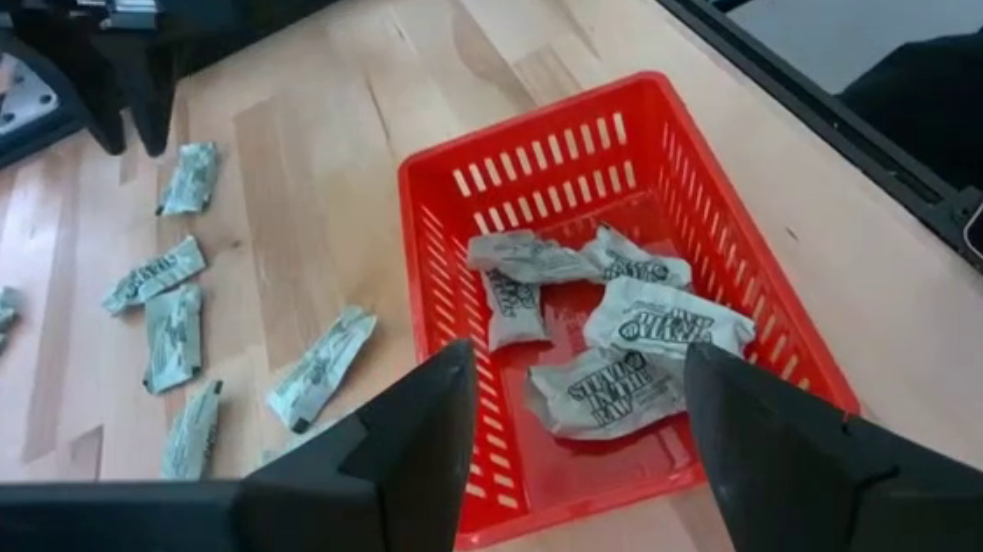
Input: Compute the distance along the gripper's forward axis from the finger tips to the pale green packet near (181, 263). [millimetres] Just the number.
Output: 196
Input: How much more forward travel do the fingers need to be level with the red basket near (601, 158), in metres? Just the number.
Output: 0.148
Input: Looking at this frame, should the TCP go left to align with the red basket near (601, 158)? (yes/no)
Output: no
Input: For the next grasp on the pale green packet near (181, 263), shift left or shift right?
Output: left
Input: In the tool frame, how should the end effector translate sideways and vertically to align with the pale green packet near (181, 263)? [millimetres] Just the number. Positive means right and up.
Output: (-204, -50)
